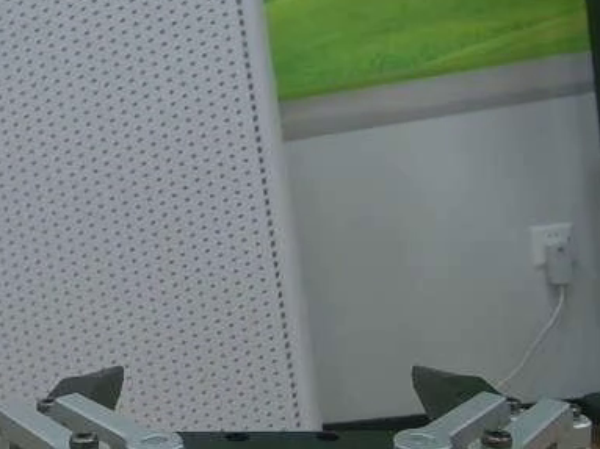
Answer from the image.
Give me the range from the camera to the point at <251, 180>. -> 0.820 m.
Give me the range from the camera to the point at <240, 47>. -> 0.811 m.
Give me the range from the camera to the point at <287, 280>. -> 0.837 m.
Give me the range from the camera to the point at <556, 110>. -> 1.329 m.
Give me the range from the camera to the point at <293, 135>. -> 1.319 m.
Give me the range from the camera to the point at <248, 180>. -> 0.820 m.
